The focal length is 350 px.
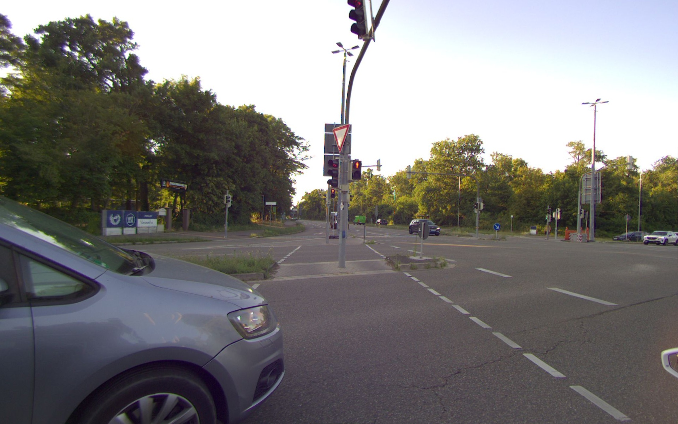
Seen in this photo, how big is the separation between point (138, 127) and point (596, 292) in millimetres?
28639

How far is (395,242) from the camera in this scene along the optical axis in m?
20.2

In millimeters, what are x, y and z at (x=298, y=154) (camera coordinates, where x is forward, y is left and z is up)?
(64110, 7874, 10603)

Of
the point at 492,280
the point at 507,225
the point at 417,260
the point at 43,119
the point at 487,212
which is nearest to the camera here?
the point at 492,280

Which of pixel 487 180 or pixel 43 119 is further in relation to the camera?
pixel 487 180

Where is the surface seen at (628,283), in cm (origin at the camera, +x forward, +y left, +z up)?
(822, -679, -157)

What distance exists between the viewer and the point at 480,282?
7994 millimetres

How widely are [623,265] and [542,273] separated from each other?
14.7 ft

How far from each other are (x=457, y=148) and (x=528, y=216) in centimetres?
2120

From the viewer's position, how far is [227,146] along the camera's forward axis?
33.5 m

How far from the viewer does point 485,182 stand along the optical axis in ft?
244

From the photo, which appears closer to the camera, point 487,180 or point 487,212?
point 487,212

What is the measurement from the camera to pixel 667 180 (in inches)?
2780

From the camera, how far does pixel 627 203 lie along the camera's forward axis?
195 ft

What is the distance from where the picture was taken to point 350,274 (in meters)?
8.60

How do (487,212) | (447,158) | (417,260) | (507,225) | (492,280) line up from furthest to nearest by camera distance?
(447,158)
(487,212)
(507,225)
(417,260)
(492,280)

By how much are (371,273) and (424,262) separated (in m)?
2.56

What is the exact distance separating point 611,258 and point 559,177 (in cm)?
4925

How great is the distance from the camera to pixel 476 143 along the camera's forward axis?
72412 mm

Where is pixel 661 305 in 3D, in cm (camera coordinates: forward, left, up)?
(629, -579, -158)

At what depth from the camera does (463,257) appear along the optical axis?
42.0 ft

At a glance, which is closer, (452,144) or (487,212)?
(487,212)

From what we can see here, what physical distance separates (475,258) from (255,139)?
121 ft
